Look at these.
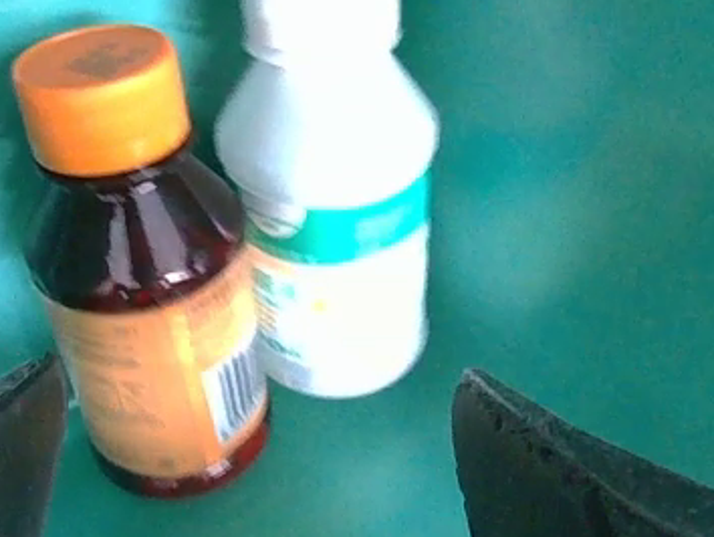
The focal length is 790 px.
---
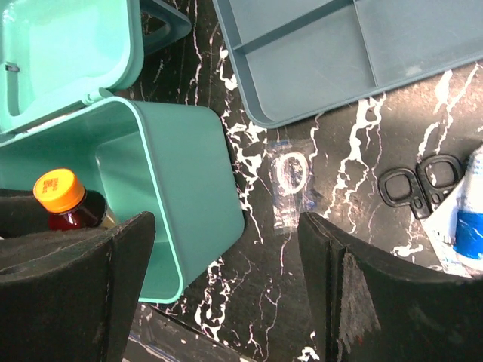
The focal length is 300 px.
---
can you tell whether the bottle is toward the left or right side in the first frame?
left

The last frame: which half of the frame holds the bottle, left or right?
left

